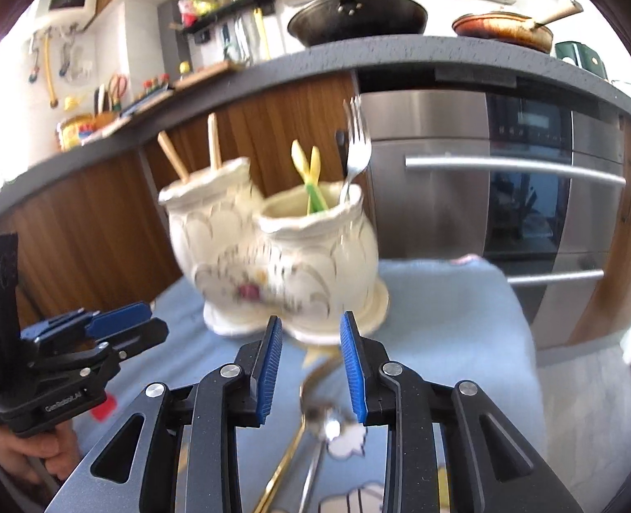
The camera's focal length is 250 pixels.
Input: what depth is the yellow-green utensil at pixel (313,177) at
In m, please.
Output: 0.20
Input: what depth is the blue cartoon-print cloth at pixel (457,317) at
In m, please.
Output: 0.20
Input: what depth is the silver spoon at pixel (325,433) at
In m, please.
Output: 0.14
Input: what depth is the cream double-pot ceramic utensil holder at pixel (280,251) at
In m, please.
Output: 0.16
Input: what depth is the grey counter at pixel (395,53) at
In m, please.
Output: 0.25
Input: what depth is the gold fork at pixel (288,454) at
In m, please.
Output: 0.13
